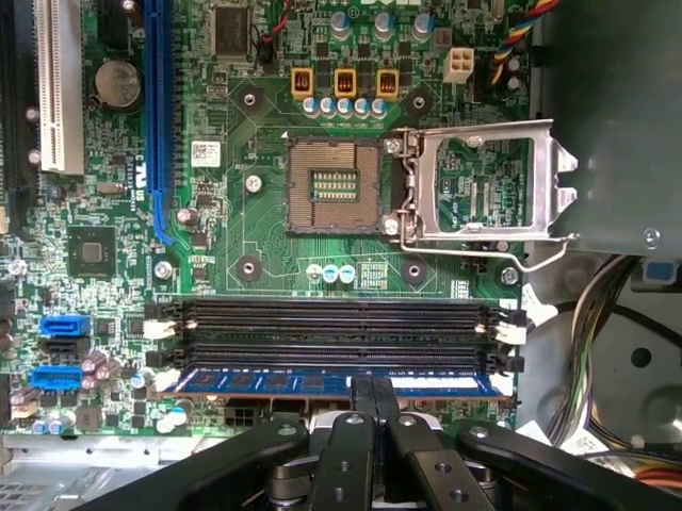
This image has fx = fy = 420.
Question: From this photo, how wide is the open processor socket at 336,185? Report lengths in millimeters.
Answer: Around 40 millimeters across.

Question: Distance of the open processor socket at 336,185 from the lens? Report lengths in millimeters.
Answer: It's roughly 188 millimeters from the lens.

Question: How much distance lies between the ram at 331,381 and the open processor socket at 336,185, point to point? Report lengths in millimeters.
Answer: roughly 85 millimeters

